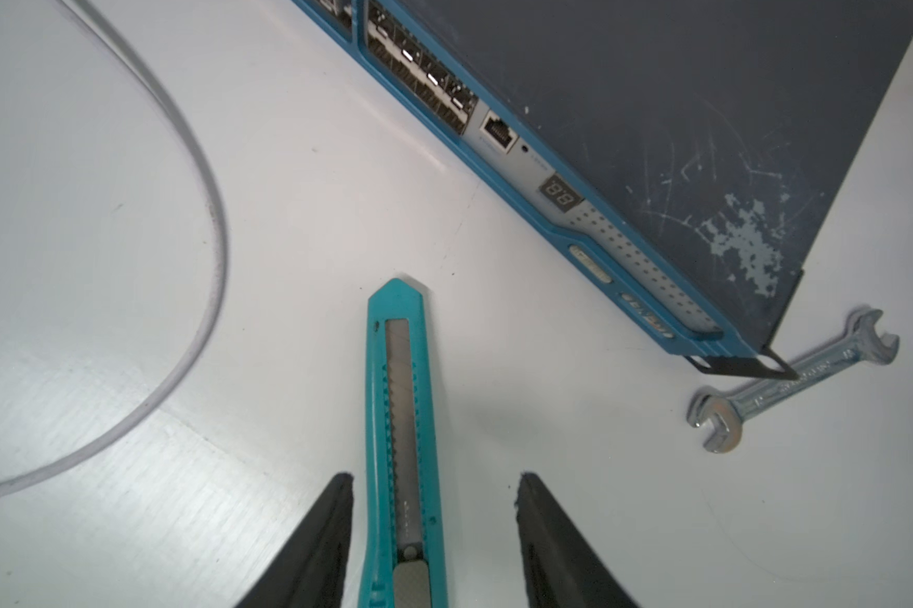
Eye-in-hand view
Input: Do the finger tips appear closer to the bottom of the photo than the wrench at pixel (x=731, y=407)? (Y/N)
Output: Y
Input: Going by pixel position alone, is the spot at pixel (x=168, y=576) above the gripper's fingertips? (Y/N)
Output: N
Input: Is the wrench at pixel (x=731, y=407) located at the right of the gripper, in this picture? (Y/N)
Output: Y
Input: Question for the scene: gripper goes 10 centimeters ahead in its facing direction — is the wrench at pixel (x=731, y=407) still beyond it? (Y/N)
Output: N
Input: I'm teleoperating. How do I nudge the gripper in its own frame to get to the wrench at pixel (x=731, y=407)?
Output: right 15.0 centimeters, then down 4.1 centimeters, then forward 7.3 centimeters
